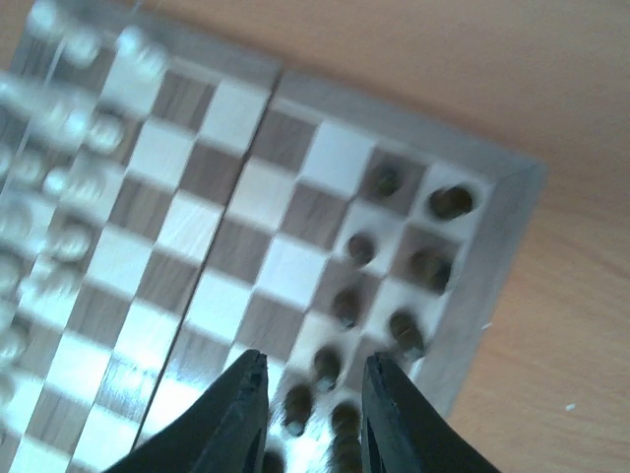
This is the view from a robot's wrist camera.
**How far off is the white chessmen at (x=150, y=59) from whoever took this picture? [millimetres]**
Looks like 191 millimetres.

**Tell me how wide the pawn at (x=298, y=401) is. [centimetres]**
1.3 centimetres

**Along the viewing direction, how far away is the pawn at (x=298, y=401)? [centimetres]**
18.6 centimetres, roughly.

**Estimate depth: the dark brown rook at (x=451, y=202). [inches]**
About 6.5 inches from the camera.

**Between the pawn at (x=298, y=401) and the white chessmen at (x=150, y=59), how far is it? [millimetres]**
I get 184 millimetres.

